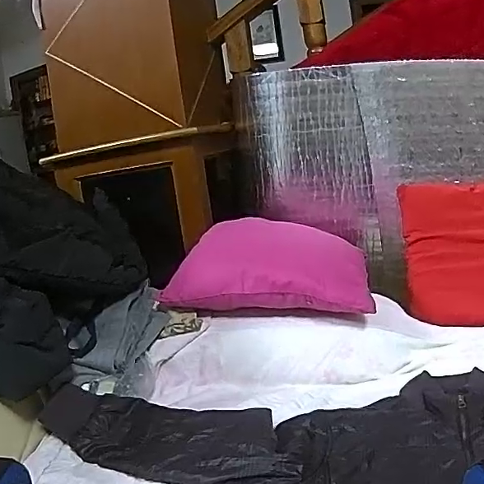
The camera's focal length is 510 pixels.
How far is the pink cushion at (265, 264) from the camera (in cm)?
102.3
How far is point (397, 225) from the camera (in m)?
1.280
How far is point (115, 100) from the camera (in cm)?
114.3
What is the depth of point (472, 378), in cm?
76.3
